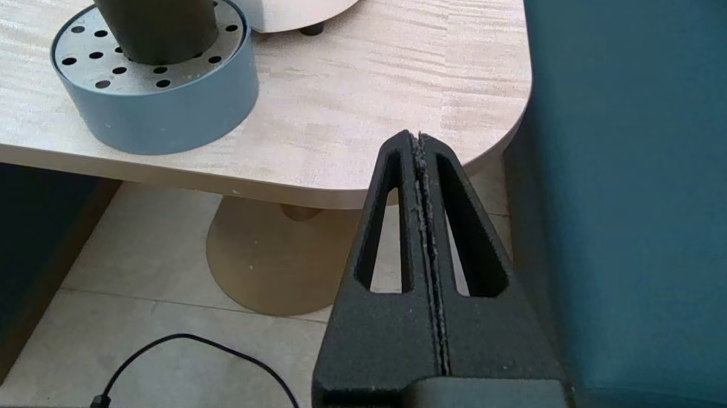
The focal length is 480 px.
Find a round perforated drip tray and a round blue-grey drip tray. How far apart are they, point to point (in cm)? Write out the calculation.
Round perforated drip tray: at (92, 63), depth ≈ 29.0 cm
Round blue-grey drip tray: at (155, 107), depth ≈ 27.9 cm
Gap across the image ≈ 5.2 cm
Depth gap = 29.0 - 27.9 = 1.1 cm
Total distance = √(gap across the image² + depth gap²) = √(5.2² + 1.1²) = 5.3 cm
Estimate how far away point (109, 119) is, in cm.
28.3
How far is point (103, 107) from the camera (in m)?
0.276
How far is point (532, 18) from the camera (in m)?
0.965
